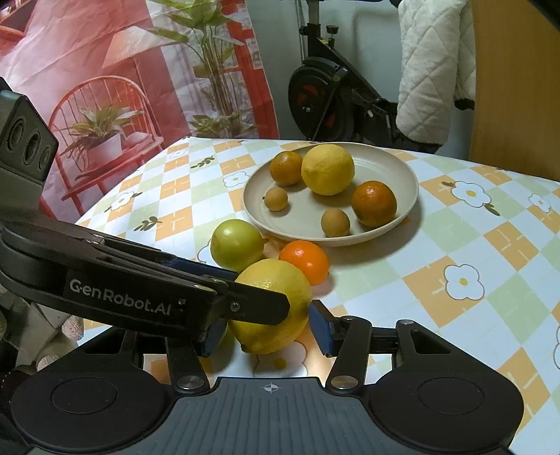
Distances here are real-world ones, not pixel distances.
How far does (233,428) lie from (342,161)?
0.254 m

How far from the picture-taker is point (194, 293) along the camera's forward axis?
8.4 centimetres

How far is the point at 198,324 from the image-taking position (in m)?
0.086

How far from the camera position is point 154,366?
0.584ft

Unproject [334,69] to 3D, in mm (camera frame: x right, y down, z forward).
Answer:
(278, -745, 906)

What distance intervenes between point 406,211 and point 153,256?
209mm

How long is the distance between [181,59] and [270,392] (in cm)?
105.7

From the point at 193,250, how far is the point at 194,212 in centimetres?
7.5

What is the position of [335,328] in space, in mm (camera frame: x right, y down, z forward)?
(27, 35, 102)

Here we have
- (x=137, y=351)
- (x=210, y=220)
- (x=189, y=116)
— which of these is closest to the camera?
(x=137, y=351)

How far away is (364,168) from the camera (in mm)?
310

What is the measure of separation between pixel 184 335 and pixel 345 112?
3.901 feet

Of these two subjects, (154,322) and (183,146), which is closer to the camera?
(154,322)

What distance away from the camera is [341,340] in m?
0.098

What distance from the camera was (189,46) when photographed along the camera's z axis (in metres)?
0.734

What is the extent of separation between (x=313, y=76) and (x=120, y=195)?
1.022 meters

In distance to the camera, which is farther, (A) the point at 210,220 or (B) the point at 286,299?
(A) the point at 210,220

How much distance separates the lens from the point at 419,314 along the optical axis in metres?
0.169

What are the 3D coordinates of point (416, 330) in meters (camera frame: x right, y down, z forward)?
(0.053, 0.031, 0.080)

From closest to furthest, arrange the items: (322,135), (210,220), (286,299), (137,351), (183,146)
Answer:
(137,351), (286,299), (210,220), (183,146), (322,135)

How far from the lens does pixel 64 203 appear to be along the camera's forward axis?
0.772m

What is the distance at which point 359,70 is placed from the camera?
1.086 m

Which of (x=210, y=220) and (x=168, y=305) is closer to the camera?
(x=168, y=305)
